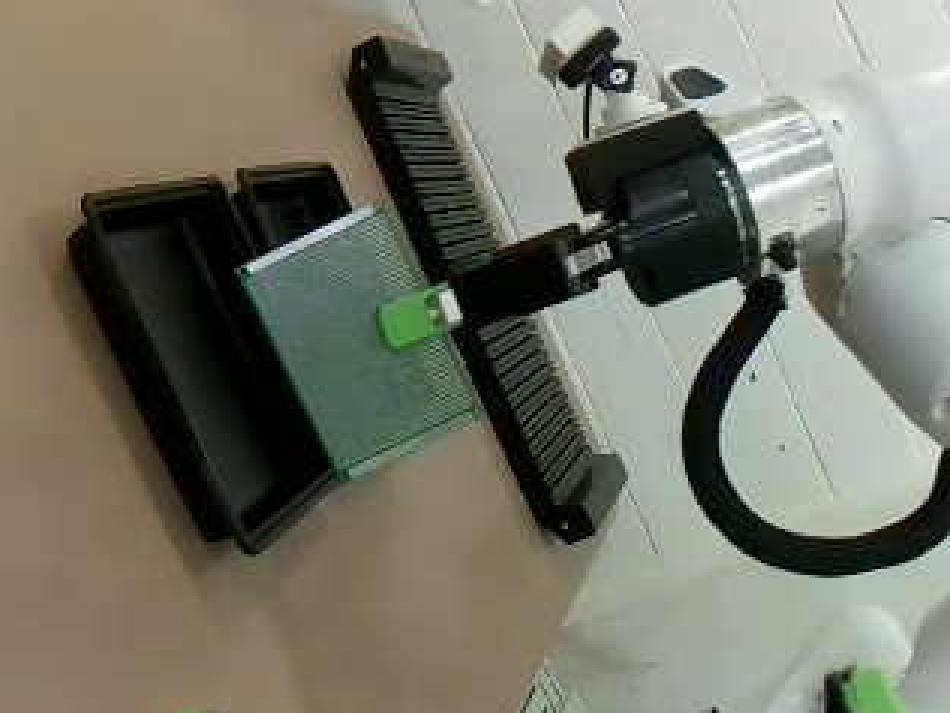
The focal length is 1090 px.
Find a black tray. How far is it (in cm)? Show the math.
Position in the image: (157, 254)
Edges: (135, 187), (288, 524)
Apparent size = √((288 − 135)² + (524 − 187)²) = 370 px
Physical size ≈ 19.0 cm
Depth = focal length × physical size ÷ apparent size = 1090 × 19.0 ÷ 370 = 56.0 cm
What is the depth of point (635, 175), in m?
0.505
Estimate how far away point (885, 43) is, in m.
1.912
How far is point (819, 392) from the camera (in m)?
2.112
